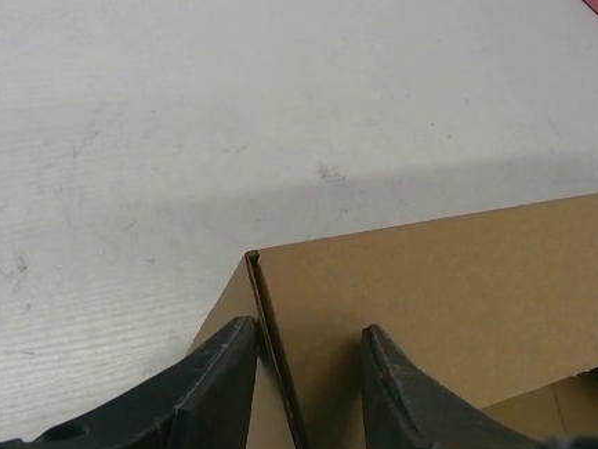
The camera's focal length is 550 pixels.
I'd like the distance from the camera to the surface at (394, 399). It's 8.9 centimetres away.
How far does the camera sit from the surface at (540, 364)? The camera is 16.4 centimetres from the surface at (540, 364).
Along the viewing direction, how far away is the surface at (333, 369)? About 14.6 centimetres.
Along the viewing direction, how far away is the surface at (144, 26)? Depth: 36.1 centimetres.
How much farther from the camera is the surface at (293, 167) than the surface at (463, 294)? Close to 20.0 centimetres.
Estimate how far from the lens the surface at (340, 28) is. The camera is 41.1 centimetres from the surface at (340, 28).
Between the surface at (333, 369) and the surface at (540, 364), what's the distance? Estimated: 6.9 centimetres.
